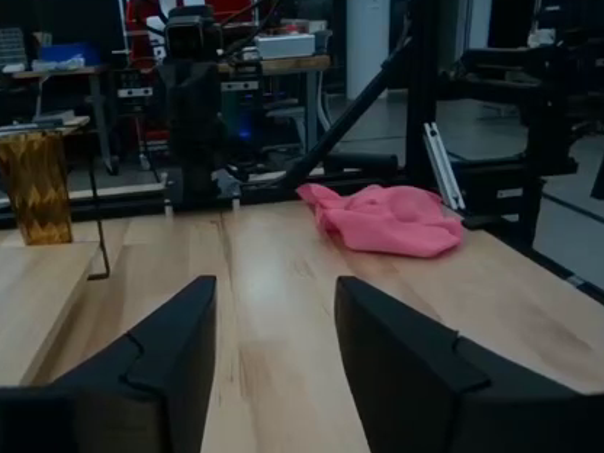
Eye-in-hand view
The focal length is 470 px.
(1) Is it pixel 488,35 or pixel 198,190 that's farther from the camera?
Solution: pixel 488,35
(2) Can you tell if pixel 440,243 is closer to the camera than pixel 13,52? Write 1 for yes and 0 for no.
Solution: 1
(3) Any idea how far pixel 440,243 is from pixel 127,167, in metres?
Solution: 3.21 m
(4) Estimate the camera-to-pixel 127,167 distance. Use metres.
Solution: 3.39 m
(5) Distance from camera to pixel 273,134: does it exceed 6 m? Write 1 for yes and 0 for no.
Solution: 0
